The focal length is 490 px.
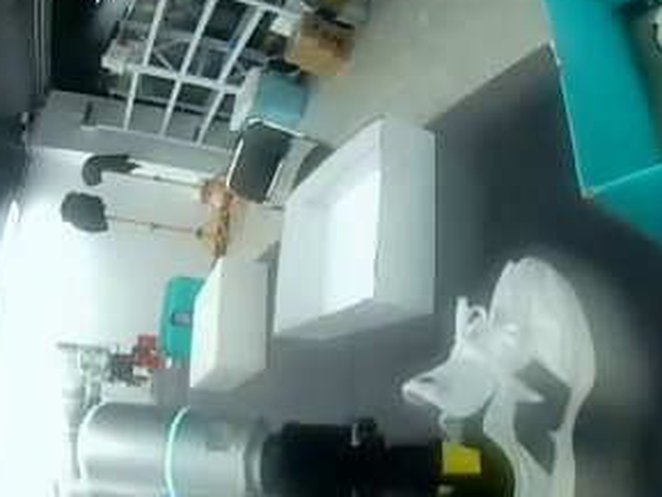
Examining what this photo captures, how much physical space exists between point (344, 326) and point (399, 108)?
1917mm

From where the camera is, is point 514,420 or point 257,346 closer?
point 514,420

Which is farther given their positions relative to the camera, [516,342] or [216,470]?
[516,342]

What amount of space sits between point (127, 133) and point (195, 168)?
88.2 centimetres

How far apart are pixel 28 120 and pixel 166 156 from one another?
168.2 centimetres

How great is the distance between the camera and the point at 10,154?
423.0 cm

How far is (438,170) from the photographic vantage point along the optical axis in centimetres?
71.4

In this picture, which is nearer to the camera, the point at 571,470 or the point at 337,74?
the point at 571,470

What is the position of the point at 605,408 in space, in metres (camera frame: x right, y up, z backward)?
(0.256, -0.143, -0.380)

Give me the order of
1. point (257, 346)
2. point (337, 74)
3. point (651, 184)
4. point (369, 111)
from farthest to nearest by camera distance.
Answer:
1. point (337, 74)
2. point (369, 111)
3. point (257, 346)
4. point (651, 184)

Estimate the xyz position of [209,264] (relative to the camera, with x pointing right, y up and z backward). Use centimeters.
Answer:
(-123.5, -13.6, -482.1)

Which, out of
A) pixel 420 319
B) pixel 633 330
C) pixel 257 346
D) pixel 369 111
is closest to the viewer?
pixel 633 330

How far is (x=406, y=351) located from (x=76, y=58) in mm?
5419

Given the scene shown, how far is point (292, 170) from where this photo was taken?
1.92m

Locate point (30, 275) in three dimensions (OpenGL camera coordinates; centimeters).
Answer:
(-291.0, -12.9, -403.5)

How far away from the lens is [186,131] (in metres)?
5.02

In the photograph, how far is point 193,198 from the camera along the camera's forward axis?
4.93 meters

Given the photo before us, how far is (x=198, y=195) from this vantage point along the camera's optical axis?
16.304 feet

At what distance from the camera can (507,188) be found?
572 millimetres

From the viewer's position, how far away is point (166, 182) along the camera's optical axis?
487.2 centimetres

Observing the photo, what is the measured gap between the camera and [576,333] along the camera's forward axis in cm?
41.2

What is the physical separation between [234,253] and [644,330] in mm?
4398

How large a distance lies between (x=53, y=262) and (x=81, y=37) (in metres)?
2.44
